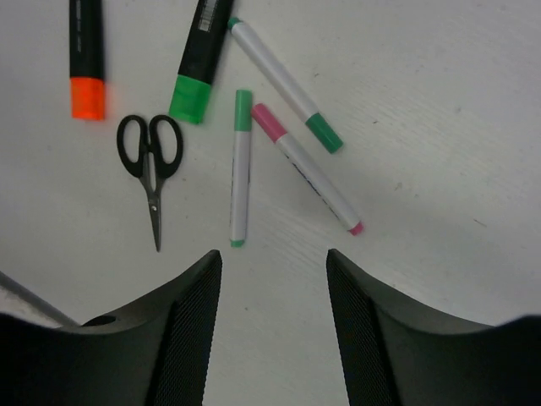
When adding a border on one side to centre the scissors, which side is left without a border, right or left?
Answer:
right
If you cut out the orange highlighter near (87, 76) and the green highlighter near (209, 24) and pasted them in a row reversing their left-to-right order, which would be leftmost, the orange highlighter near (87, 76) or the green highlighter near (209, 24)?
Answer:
the green highlighter
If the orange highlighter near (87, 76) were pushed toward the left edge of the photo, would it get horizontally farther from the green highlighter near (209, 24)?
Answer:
yes
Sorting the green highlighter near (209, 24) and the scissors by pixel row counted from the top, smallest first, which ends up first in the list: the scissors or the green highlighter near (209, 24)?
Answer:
the green highlighter
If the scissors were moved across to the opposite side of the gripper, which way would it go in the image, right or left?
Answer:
right
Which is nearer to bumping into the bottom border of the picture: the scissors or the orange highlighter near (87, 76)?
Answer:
the scissors
